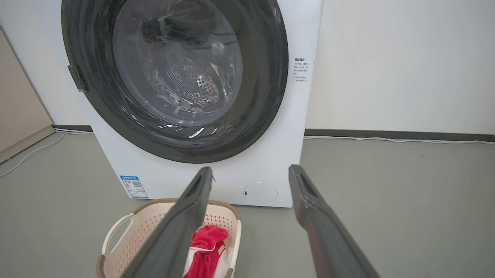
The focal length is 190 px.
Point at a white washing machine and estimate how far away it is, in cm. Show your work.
Pixel: (191, 68)
Edges: (80, 103), (307, 103)
Apparent span = 307 - 80 = 227 px
Real span ≈ 61.3 cm
Distance = focal length * real span / apparent span = 190 * 61.3 / 227 = 51.3 cm
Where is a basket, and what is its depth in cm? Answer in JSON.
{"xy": [222, 216], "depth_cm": 55.1}
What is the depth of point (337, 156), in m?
0.96
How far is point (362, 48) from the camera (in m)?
0.85
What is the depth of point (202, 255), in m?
0.48
